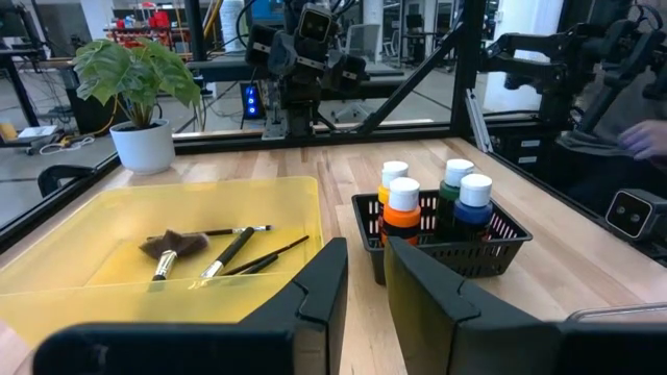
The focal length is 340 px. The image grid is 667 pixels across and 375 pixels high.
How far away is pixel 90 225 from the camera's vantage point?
0.365 m

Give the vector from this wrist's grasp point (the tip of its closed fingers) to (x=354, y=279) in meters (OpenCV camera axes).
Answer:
(0.008, 0.071, 0.231)

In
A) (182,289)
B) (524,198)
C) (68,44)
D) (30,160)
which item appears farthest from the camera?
(68,44)

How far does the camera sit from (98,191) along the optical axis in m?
0.553

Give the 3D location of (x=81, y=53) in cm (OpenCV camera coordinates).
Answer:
(-40.3, -21.7, 52.8)

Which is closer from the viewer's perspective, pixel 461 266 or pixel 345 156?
pixel 461 266

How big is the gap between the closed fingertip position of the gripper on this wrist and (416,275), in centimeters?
3.3

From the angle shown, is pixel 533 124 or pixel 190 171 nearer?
pixel 190 171

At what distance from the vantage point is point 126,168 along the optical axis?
2.103 feet

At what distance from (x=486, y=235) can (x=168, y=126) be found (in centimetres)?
56.5

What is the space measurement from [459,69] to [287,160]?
0.412 metres

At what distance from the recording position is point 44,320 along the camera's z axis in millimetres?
250

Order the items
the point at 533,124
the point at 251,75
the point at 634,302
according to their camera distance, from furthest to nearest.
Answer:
1. the point at 251,75
2. the point at 533,124
3. the point at 634,302

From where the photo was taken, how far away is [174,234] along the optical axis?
0.390 metres

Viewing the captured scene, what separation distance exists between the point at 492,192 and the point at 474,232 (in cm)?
22.4

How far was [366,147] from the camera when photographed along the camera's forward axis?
0.716 m

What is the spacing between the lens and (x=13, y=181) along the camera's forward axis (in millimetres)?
2857

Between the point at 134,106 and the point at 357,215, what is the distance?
453mm

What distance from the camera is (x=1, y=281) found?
0.260 metres

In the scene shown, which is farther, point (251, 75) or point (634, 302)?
point (251, 75)

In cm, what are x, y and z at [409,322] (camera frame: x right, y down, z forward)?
(1.8, 3.2, 8.2)

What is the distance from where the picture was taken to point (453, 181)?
342 mm

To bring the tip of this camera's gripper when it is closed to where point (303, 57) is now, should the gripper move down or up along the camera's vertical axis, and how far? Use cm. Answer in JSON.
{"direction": "up", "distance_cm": 23.1}

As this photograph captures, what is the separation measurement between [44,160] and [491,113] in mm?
4098

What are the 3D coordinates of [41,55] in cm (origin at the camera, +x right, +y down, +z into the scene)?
(-332.9, -152.3, 376.6)

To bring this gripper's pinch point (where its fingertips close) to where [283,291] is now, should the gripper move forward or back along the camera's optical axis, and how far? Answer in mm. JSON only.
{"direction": "back", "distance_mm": 40}

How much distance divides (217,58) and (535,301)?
1211 mm
